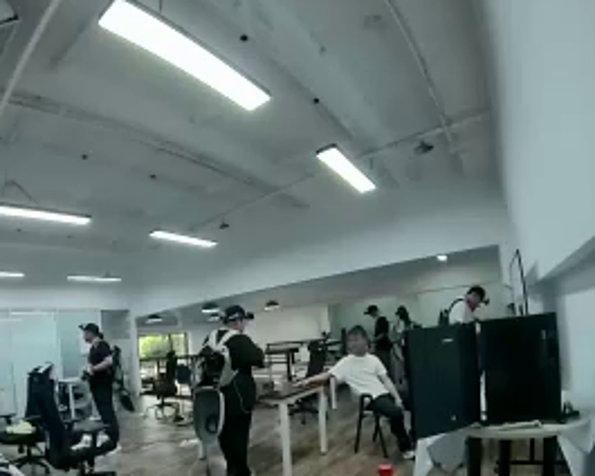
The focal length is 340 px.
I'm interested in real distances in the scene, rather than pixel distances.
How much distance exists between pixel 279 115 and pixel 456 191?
263.2 cm

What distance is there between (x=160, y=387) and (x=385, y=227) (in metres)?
4.076

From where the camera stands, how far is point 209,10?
7.041 ft

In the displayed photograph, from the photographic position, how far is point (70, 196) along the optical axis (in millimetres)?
4217

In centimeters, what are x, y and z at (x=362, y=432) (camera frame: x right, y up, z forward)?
(84.4, -218.5, 354.7)

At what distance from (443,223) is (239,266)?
3.272 metres

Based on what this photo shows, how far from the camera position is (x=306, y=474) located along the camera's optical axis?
2.437 m

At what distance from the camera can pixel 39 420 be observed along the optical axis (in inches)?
94.94

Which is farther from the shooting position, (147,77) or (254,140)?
(254,140)

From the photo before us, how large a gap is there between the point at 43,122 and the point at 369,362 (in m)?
4.061

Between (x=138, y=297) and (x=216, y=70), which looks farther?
(x=138, y=297)

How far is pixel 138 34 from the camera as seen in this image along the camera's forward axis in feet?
5.227

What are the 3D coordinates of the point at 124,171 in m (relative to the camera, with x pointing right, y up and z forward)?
(-2.148, 0.932, 4.032)

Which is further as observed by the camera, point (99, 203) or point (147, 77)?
point (99, 203)

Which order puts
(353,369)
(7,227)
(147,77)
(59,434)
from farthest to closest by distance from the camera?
1. (7,227)
2. (353,369)
3. (147,77)
4. (59,434)

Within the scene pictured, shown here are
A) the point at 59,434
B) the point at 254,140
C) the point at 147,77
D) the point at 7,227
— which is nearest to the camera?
the point at 59,434

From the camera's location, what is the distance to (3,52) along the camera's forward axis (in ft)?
4.617

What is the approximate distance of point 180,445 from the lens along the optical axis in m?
3.277

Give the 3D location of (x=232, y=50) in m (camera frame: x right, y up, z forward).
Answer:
(-0.442, 1.468, 2.554)

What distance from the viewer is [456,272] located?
16.387 ft

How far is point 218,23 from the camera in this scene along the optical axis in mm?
2279

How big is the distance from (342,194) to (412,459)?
3.784 metres

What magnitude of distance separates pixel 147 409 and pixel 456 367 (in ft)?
16.434
